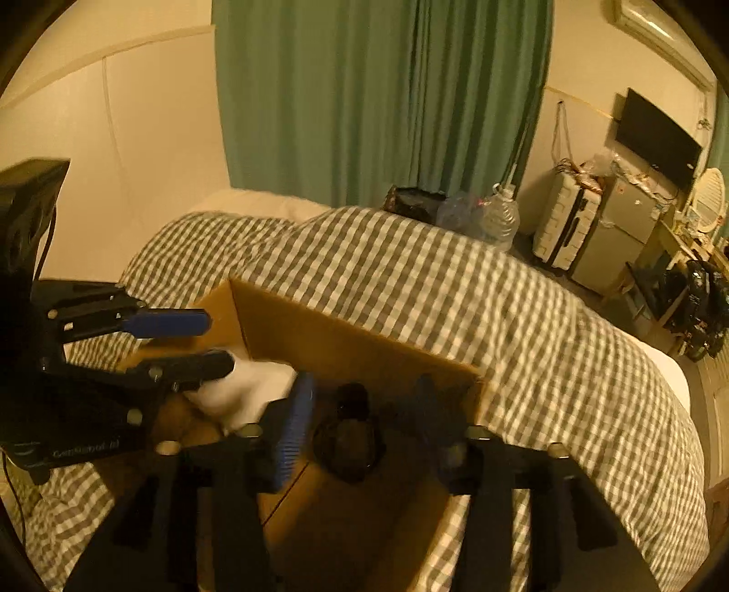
Q1. i need the depth for the dark sock at (x=349, y=437)
Give it in cm.
A1. Roughly 20 cm.

Q2. Depth of the surface at (x=376, y=205) from the viewer? Give it in cm.
A2. Roughly 180 cm.

Q3. Judging from the image, how far is the dark sock at (x=349, y=437) from the surface at (x=577, y=398)? Give it in cm.
A3. Roughly 27 cm.

Q4. Pick the nearer of the surface at (x=216, y=176) and the surface at (x=577, y=398).
A4. The surface at (x=577, y=398).

Q5. Is it the surface at (x=152, y=286) or the surface at (x=498, y=316) that's closer to the camera?
A5. The surface at (x=498, y=316).

Q6. How much farther into the scene does the surface at (x=520, y=268) lie than the surface at (x=367, y=380)? Give it in cm.
A6. Roughly 11 cm.

